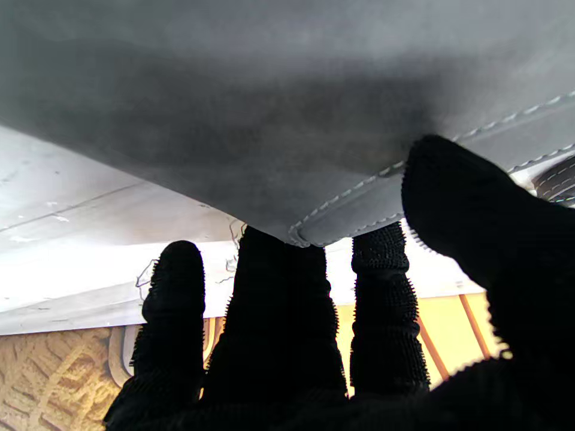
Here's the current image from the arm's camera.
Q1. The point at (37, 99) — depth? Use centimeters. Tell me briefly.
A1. 7.8 cm or so.

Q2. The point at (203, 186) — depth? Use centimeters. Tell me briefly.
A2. 10.2 cm or so.

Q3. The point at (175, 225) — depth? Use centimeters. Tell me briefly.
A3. 14.4 cm or so.

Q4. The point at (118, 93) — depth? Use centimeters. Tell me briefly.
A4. 7.7 cm or so.

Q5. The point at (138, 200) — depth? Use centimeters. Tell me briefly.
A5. 12.2 cm or so.

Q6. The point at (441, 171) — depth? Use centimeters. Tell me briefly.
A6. 7.2 cm or so.

